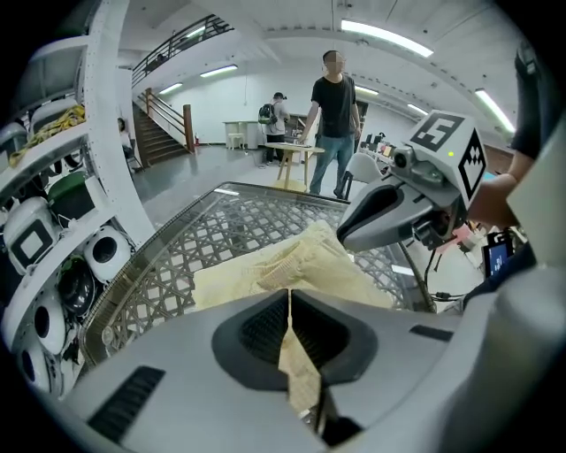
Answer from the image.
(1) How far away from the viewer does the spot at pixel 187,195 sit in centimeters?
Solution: approx. 150 cm
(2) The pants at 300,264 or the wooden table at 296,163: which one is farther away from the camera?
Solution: the wooden table
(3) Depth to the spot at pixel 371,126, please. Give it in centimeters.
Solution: approx. 378 cm
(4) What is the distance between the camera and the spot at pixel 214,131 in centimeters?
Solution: approx. 338 cm
